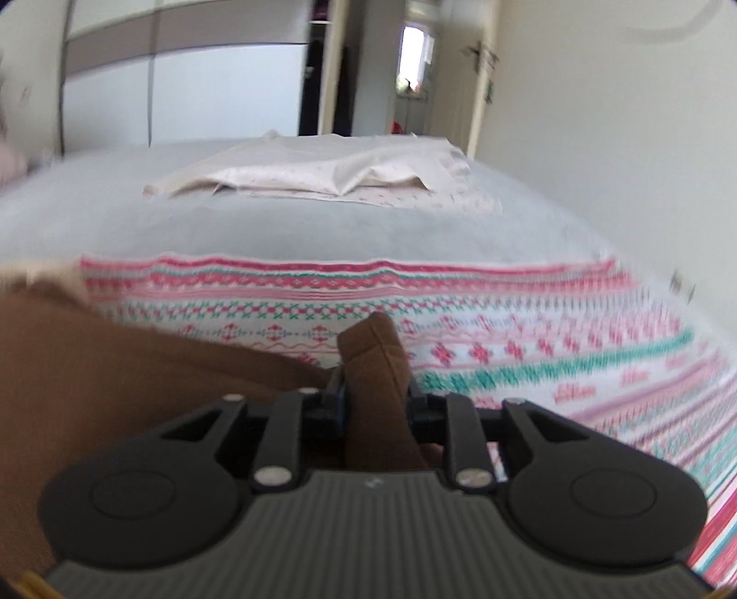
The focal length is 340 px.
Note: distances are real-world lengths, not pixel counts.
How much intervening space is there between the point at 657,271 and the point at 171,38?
2.31m

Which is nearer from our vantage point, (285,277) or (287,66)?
(285,277)

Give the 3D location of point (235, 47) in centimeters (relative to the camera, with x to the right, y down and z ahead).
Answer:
(-68.9, -124.6, 124.1)

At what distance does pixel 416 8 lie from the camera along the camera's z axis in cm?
262.6

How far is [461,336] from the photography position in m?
0.21

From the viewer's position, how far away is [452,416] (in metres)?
0.08

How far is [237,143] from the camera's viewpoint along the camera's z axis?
2.639ft

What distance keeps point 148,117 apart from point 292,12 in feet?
3.02

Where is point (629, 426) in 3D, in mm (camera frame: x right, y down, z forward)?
(151, 76, 148)

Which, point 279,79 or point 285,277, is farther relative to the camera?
point 279,79

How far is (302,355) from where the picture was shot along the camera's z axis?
187 millimetres

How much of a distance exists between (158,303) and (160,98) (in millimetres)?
1782

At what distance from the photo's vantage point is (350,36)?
256.3cm

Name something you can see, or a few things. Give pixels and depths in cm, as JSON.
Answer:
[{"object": "cream sheet", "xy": [323, 178], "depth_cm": 44.4}, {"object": "grey bed", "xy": [323, 221], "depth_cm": 36.0}, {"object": "patterned blanket", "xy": [507, 323], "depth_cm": 23.3}]

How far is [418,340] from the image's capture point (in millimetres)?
206

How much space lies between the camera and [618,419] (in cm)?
15.4

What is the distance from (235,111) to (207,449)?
181.7 cm

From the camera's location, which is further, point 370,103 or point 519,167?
point 370,103
